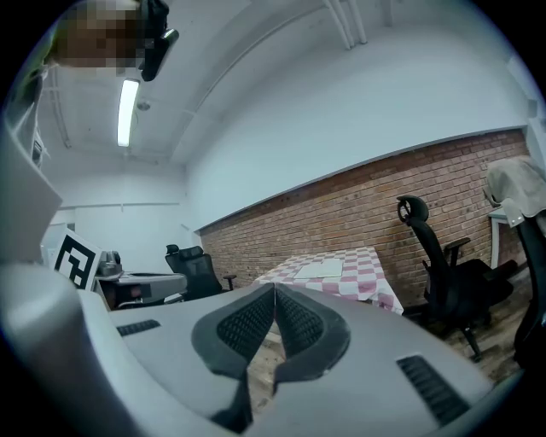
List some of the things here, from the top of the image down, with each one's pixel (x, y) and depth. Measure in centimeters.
black office chair: [196, 265]; 156.1 cm
white rectangular board: [333, 267]; 75.1 cm
pink checkered tablecloth: [363, 277]; 52.7 cm

